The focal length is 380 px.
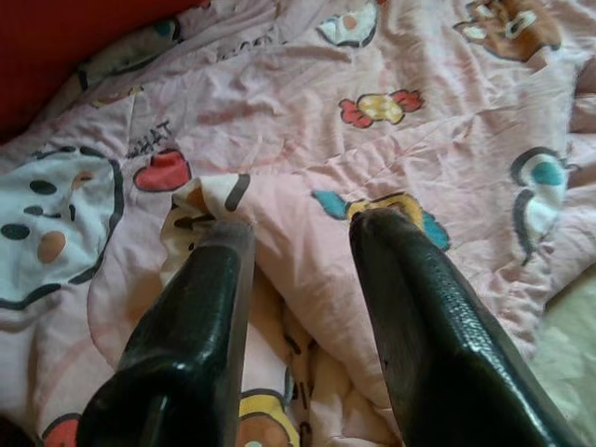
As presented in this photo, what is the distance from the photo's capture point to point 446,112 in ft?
1.498

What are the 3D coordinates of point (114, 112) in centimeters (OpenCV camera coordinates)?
(-21.7, -13.0, 44.0)

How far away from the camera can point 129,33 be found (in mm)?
568

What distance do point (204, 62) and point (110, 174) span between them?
0.235m

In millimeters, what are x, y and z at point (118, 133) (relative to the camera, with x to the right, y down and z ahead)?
(-205, -101, 426)

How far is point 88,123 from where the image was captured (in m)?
0.433

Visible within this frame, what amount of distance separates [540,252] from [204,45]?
0.524 m

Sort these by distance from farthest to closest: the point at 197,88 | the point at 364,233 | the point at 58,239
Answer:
the point at 197,88 > the point at 58,239 > the point at 364,233

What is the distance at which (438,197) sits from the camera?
0.351m

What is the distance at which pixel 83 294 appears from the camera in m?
0.321

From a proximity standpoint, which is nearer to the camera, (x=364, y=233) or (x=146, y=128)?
(x=364, y=233)

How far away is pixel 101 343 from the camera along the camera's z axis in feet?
0.969

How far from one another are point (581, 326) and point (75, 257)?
1.485 ft

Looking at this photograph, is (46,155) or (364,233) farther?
(46,155)

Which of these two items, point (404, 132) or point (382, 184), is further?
point (404, 132)

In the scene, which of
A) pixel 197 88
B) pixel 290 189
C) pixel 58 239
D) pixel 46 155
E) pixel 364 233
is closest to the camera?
pixel 364 233

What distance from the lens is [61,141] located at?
0.422 metres

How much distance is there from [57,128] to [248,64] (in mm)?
258

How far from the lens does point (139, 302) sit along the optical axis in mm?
317

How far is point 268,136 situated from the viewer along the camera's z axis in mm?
450

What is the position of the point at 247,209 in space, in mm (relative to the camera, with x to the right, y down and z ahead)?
(-36, -8, 272)

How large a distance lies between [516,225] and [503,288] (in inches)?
2.42

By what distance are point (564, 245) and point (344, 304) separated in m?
0.235
